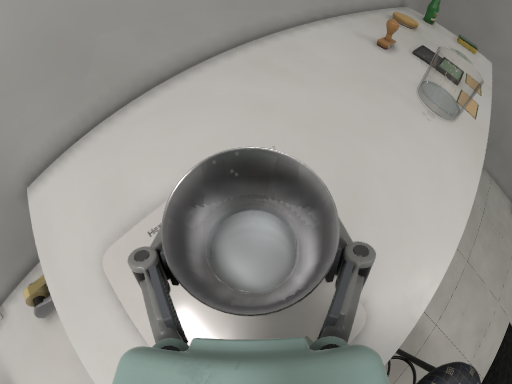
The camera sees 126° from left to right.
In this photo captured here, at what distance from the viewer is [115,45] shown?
0.241 metres

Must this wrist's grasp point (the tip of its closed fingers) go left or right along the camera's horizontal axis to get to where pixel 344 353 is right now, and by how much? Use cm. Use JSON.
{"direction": "right", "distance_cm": 2.5}

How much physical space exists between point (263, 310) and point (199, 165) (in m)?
0.074

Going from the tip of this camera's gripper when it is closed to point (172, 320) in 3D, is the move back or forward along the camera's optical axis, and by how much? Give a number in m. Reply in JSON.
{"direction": "back", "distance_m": 0.066}

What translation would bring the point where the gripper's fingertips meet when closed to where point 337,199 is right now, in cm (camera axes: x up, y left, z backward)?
(1.3, -9.2, -10.8)

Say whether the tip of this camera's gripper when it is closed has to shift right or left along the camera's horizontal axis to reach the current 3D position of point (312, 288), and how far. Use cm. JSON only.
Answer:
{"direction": "right", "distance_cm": 2.5}

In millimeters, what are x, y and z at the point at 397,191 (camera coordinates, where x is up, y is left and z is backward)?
(1, -172, -247)

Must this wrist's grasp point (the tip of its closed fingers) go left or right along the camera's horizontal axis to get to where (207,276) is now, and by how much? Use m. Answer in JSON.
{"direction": "left", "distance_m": 0.024}

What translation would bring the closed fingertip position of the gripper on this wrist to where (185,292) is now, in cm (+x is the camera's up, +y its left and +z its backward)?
(-6.7, 5.9, -4.9)

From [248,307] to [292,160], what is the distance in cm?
7.3

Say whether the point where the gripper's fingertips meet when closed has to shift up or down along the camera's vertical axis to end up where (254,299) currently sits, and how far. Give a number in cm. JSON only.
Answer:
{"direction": "down", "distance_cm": 3.5}

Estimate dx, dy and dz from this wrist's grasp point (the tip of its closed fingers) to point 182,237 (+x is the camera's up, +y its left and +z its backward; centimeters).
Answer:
(-0.3, 3.5, 2.1)

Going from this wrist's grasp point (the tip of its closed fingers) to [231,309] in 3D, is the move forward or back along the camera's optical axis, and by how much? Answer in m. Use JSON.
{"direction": "back", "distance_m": 0.051}

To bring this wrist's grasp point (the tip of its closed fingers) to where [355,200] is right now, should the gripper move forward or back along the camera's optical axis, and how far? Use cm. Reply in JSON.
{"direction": "forward", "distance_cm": 10.7}

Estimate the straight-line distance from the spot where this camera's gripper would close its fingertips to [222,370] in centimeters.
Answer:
9.5

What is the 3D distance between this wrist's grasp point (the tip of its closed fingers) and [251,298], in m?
0.041

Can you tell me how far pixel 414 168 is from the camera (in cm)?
26.2

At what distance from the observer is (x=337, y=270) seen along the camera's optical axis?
0.364 feet

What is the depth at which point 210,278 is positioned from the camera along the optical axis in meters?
0.124

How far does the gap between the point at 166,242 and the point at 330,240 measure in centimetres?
7.4
